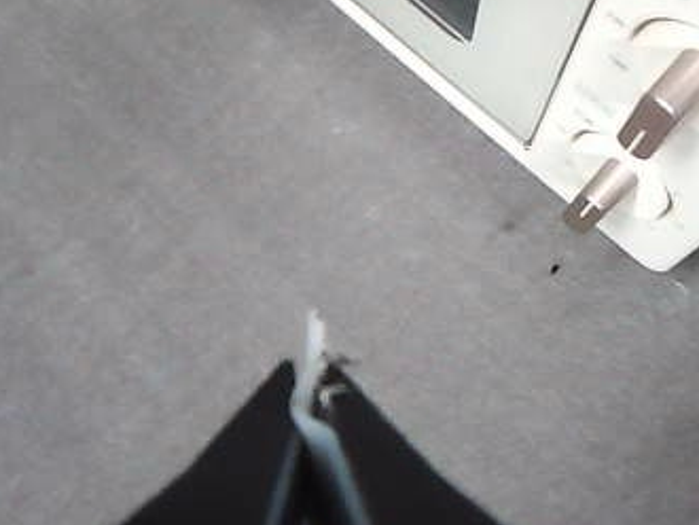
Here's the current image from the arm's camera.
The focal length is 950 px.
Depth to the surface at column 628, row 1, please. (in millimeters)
225 mm

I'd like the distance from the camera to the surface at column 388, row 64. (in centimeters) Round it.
39 cm

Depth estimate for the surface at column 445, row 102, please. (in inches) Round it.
15 in

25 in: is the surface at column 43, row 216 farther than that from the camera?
nope

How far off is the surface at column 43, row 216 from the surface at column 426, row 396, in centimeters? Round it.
17 cm

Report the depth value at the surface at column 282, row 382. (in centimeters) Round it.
13 cm

